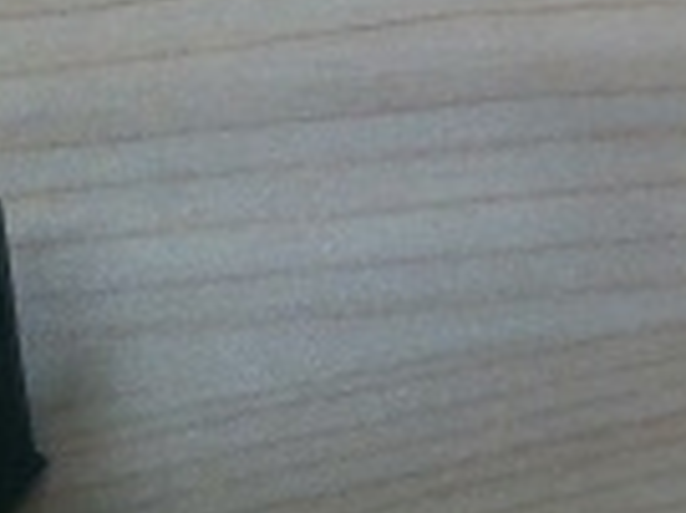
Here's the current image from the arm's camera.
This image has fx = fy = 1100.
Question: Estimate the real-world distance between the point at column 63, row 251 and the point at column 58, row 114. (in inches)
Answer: 0.6 inches

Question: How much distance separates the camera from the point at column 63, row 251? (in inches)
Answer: 4.2 inches

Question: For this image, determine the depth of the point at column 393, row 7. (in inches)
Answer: 4.5 inches

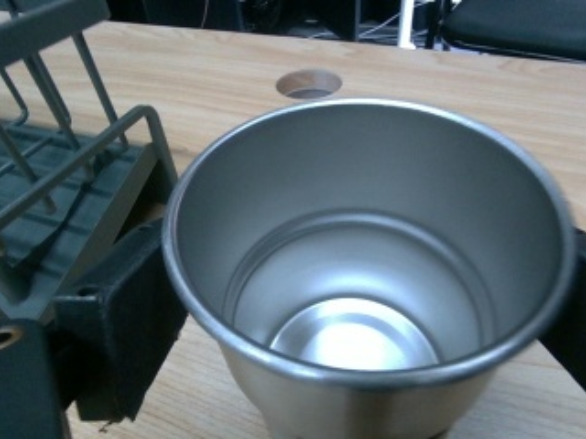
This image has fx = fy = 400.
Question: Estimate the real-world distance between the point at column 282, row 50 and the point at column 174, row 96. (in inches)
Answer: 4.2 inches

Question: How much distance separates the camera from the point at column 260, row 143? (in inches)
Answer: 3.6 inches

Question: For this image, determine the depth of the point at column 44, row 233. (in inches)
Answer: 6.3 inches

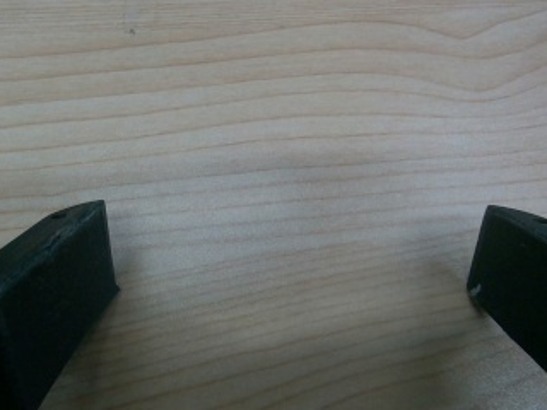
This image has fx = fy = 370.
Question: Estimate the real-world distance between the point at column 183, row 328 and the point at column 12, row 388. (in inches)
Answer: 1.6 inches

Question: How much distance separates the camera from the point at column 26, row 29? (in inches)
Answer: 5.1 inches

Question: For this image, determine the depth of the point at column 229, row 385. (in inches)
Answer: 3.4 inches

